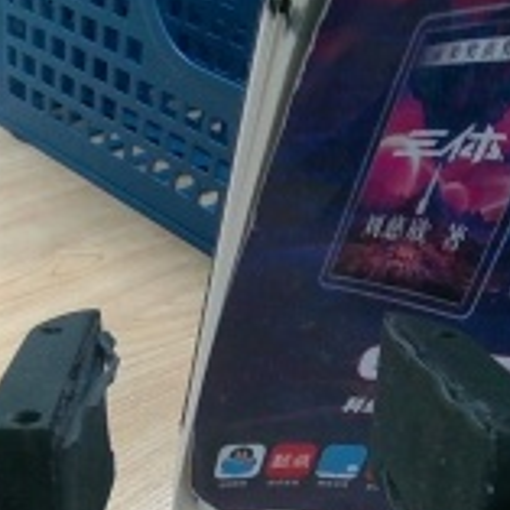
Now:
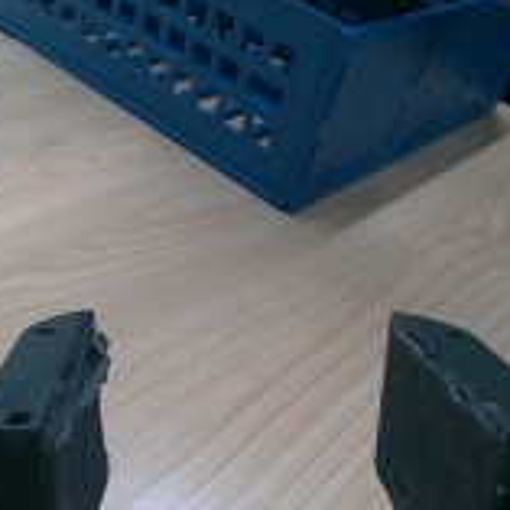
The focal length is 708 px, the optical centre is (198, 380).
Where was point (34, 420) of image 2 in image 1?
on the gripper
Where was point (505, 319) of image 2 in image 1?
hidden
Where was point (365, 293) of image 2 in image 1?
hidden
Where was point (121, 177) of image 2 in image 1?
[126, 274]
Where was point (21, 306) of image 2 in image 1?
hidden
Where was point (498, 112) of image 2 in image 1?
hidden
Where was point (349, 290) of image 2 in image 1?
hidden
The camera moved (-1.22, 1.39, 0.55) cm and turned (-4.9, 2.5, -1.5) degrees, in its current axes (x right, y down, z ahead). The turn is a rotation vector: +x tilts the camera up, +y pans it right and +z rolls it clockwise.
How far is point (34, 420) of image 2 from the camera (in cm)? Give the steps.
Same point in image 1: it moves with the camera, so can't triangulate
Depth ≈ 7.9 cm
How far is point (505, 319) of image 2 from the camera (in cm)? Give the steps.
Same point in image 1: hidden, so can't triangulate
Depth ≈ 32.1 cm
